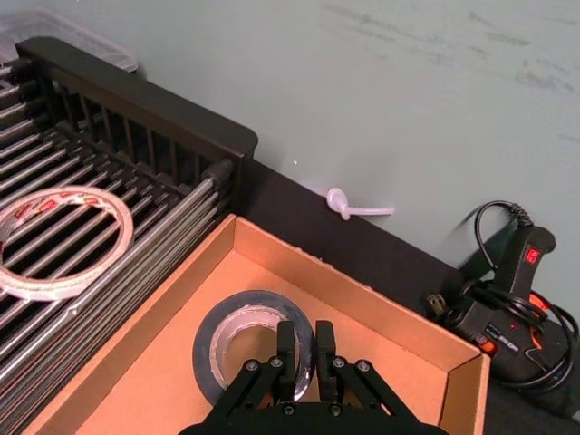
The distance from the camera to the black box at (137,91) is 0.268 m.
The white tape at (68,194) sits 0.272 m from the camera.
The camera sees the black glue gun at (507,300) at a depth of 0.247 m.
